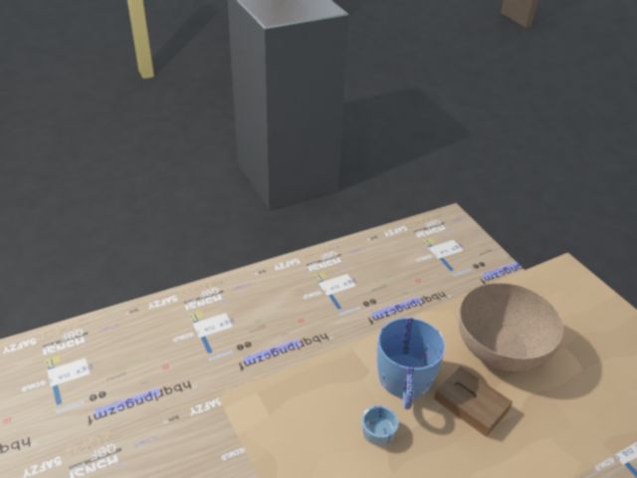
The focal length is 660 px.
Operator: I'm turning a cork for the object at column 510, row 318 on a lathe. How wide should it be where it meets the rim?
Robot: 14.9 cm
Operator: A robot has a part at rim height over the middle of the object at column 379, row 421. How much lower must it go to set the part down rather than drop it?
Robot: 1.9 cm
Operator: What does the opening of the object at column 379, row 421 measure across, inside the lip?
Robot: 4.3 cm
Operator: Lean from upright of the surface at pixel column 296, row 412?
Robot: 90 deg
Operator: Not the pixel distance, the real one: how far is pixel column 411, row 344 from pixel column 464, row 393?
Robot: 10.8 cm
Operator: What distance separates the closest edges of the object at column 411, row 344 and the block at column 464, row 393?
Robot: 1.1 cm
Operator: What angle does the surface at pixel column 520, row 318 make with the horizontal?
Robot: 46 deg
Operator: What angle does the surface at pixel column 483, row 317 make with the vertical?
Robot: 48 deg
